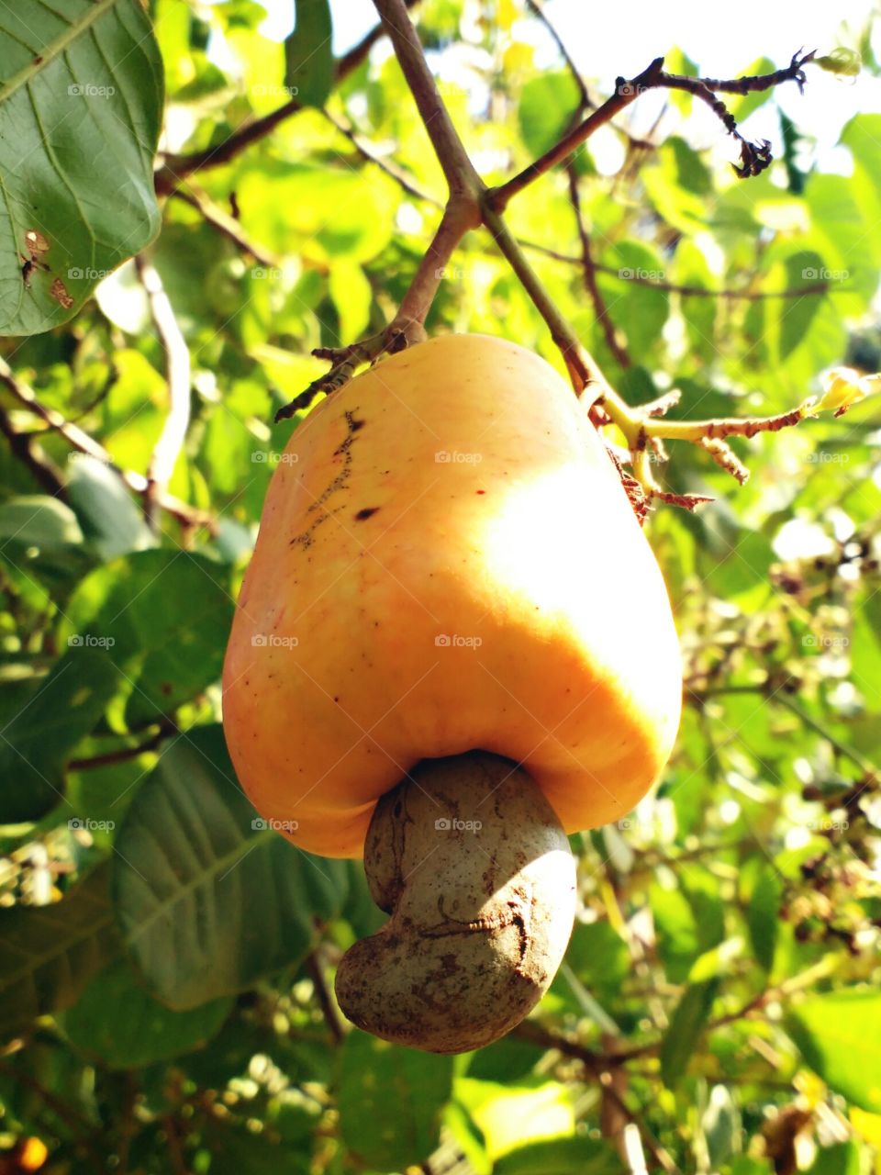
Is the orange cashew apple near (452, 664) more than 100 mm from where the picture was taken? Return a boolean.
Answer: True
Could you check if the brown twig near (642, 86) is closer to the camera than 100 mm? Return a boolean.
Answer: False
Check: the grey cashew nut near (461, 906) nearer than 400 mm to camera? Return a boolean.
Answer: True
